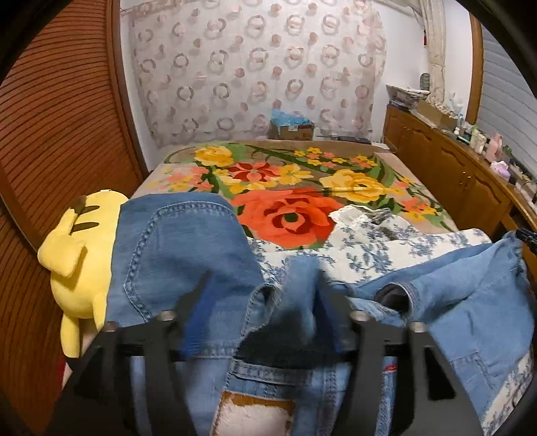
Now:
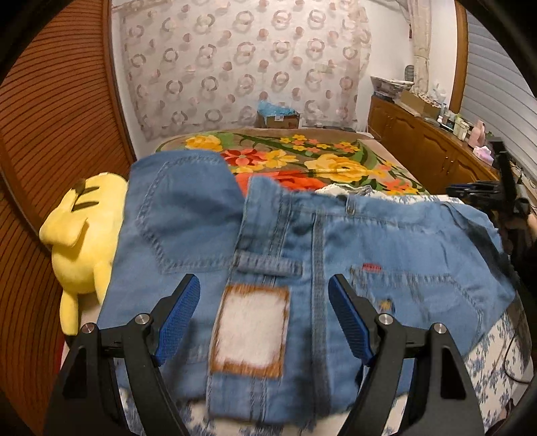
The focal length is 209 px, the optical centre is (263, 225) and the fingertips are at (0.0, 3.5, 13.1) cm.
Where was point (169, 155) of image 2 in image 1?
[162, 201]
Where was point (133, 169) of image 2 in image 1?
[121, 213]
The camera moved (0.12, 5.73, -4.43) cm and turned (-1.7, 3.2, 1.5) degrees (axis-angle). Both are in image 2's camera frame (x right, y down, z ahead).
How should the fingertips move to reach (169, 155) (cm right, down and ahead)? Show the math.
In image 1: (162, 201)
Lens distortion: too large to triangulate
Estimated depth ~ 22.4 cm
Right of the camera ~ -11.3 cm
Down from the camera ~ -8.5 cm
From the fingertips = (right, down, depth) - fingertips = (-11.3, -8.5, 22.4) - (0.0, 3.5, 13.1) = (-11.3, -12.0, 9.3) cm
If I closed now, would that point be between the fingertips? no
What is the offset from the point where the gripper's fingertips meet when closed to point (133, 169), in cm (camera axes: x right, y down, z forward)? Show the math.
In image 1: (121, 213)
Lens distortion: too large to triangulate
Estimated depth ~ 22.5 cm
Right of the camera ~ -16.9 cm
Down from the camera ~ -7.3 cm
From the fingertips = (right, down, depth) - fingertips = (-16.9, -7.3, 22.5) - (0.0, 3.5, 13.1) = (-16.9, -10.8, 9.4) cm
If I closed now, would that point be between the fingertips? no
